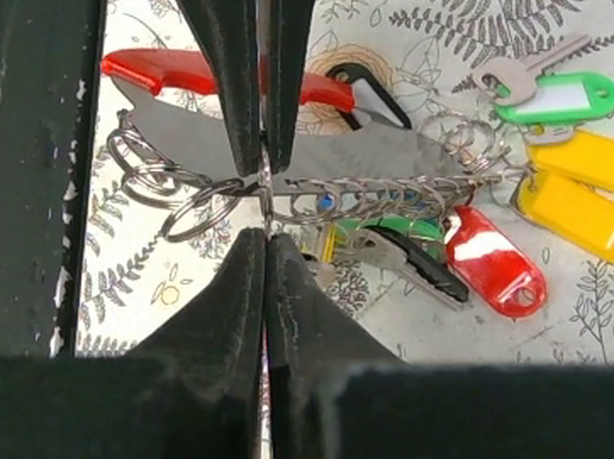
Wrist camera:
What's the depth to the green tag at 582,95? (Unit: centimeters) 26.5 centimetres
how wide would u say the red tag at 496,270 is
(Unit: centimeters) 2.2 centimetres
What is the distance between the camera and the red tag at 496,270? (Unit: centimeters) 23.6 centimetres
Longest side of the red tag at 496,270 — how long? (Unit: centimeters) 3.9 centimetres
